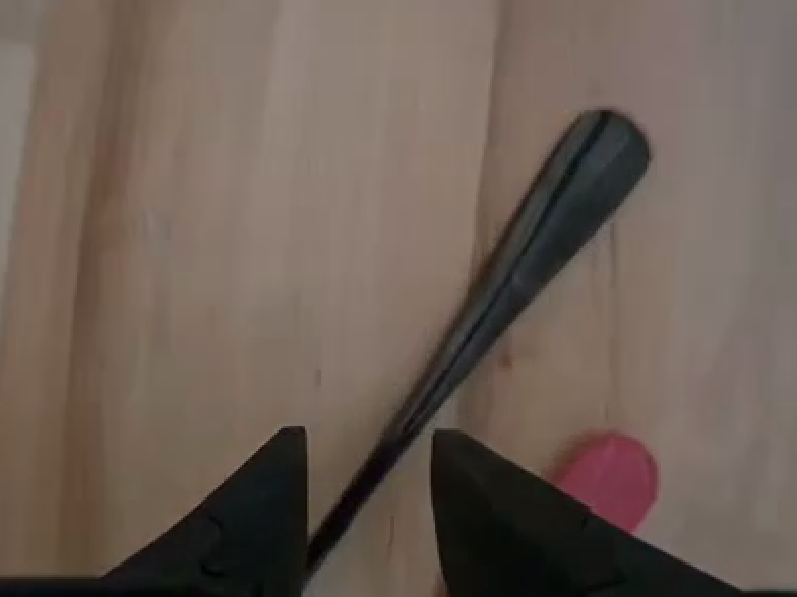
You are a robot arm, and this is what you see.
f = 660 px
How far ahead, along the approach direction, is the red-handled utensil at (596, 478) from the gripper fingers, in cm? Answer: roughly 2.5 cm
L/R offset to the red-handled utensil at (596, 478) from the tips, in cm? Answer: 4.7 cm right
